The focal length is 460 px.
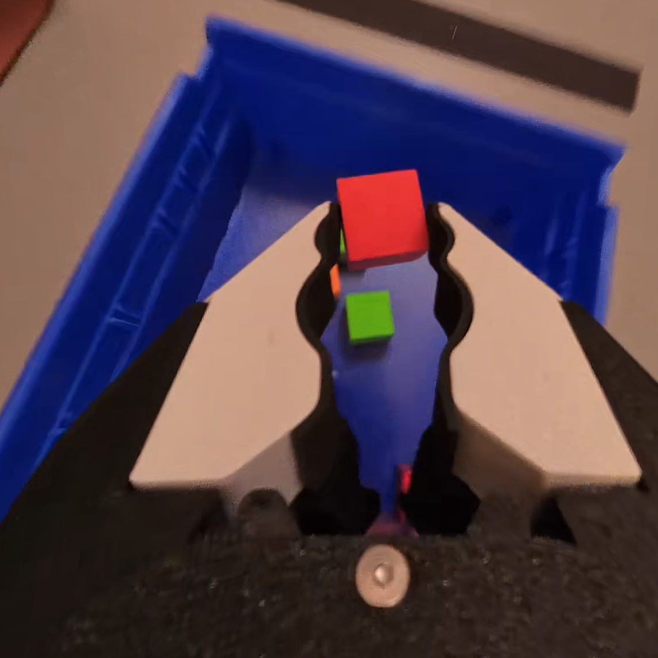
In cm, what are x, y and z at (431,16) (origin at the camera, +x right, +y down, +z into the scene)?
(8.1, -24.6, 32.1)

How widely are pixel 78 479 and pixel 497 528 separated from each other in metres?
0.06

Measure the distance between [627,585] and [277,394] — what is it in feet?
0.17

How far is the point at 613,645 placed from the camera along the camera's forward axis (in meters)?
0.05

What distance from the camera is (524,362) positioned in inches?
3.07

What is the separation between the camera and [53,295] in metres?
0.30

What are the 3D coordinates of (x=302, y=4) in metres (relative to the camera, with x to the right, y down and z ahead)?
(-0.019, -0.248, 0.323)

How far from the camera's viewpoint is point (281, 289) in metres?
0.10

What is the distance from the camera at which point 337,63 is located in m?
0.21

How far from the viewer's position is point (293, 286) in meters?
0.10

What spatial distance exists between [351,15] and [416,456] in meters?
0.32

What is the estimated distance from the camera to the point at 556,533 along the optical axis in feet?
0.21

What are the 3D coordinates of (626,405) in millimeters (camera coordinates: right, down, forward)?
(47, 12, 70)

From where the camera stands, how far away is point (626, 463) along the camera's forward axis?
6.3 cm

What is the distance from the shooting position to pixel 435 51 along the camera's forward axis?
0.32 meters
